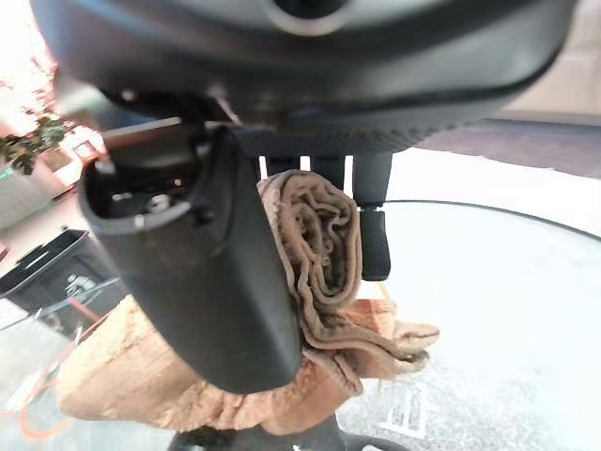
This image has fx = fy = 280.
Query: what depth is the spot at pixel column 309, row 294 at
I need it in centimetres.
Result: About 8 cm.
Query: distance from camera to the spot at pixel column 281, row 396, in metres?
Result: About 0.12 m.
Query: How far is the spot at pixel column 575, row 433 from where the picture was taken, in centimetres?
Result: About 11 cm.
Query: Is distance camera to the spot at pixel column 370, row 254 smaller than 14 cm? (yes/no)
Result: Yes.
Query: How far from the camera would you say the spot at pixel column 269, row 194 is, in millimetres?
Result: About 85 mm.
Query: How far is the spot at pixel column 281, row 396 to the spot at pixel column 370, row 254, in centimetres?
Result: About 7 cm.
